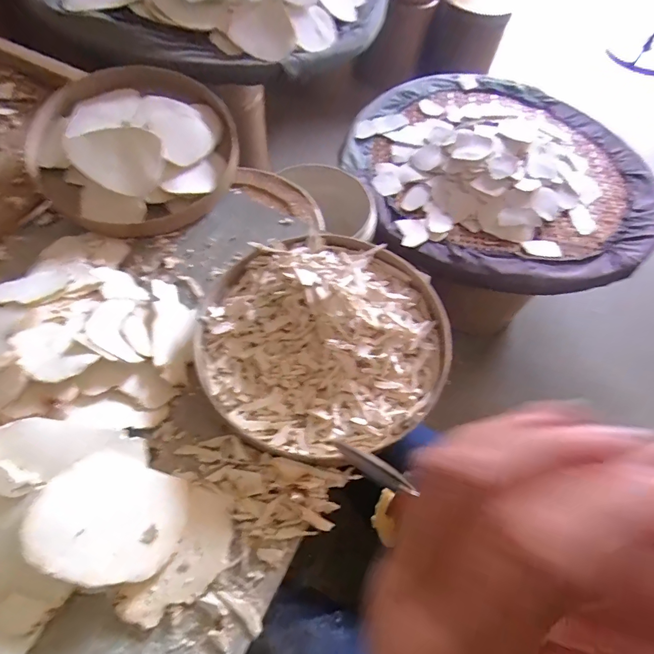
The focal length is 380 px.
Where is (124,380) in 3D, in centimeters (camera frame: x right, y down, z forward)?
(-23.1, 6.1, 43.7)

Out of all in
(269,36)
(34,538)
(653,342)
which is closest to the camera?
(34,538)

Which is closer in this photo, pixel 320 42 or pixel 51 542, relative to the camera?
pixel 51 542

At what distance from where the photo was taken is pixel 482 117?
1019mm

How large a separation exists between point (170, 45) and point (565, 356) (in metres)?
1.36

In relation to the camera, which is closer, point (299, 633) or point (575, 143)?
point (299, 633)

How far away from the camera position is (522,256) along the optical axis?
0.87 metres

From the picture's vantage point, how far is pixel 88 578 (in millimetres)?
338

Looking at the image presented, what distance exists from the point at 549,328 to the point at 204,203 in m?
1.10

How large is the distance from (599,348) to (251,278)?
3.908ft

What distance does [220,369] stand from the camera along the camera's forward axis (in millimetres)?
462

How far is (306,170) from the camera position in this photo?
37.53 inches

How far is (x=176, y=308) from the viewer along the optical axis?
19.95 inches

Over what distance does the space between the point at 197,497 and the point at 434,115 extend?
112.3 cm

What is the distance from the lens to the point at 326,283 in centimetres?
46.2

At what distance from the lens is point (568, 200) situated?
931 mm

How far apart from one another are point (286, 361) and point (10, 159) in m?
0.57

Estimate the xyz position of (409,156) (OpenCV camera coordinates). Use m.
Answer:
(0.215, -0.444, 0.998)

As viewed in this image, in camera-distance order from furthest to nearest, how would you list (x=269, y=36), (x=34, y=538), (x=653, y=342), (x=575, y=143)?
(x=653, y=342) > (x=575, y=143) > (x=269, y=36) > (x=34, y=538)

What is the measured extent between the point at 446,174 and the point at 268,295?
677 millimetres

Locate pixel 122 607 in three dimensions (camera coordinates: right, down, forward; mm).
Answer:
(-188, 257, 351)

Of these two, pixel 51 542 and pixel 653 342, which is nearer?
pixel 51 542

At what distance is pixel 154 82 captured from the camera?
631 millimetres
